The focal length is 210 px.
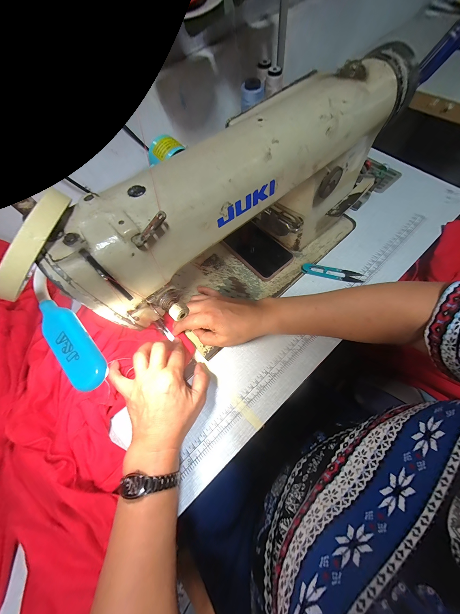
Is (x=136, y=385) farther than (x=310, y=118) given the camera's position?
Yes

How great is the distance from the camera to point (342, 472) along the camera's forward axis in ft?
0.70

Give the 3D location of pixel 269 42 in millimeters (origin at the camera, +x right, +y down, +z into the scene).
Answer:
(88, -593, 469)

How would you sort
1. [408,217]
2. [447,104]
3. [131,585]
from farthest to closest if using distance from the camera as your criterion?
[447,104], [408,217], [131,585]

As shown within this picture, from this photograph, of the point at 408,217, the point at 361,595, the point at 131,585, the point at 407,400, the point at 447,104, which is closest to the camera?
the point at 361,595

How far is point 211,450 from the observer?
27.5 cm

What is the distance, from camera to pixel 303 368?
1.014 feet

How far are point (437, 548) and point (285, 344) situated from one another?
0.721 feet

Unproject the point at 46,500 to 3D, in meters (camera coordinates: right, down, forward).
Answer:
(-0.190, 0.201, 0.217)

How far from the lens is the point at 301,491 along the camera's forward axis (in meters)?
0.28

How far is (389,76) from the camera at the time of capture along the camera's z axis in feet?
0.81

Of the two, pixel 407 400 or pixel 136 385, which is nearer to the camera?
pixel 136 385

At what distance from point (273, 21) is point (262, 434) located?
0.88 metres

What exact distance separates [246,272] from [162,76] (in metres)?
0.40

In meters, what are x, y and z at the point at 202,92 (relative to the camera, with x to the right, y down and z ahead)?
(-0.058, -0.449, 0.439)

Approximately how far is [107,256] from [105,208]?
1.45 inches

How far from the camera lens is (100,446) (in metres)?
0.25

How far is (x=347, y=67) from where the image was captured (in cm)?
23.4

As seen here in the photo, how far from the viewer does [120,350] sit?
12.61 inches

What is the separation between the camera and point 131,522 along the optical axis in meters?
0.20

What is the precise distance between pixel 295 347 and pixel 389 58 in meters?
0.38

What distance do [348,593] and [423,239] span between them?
49.0 centimetres

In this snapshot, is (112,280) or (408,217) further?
(408,217)
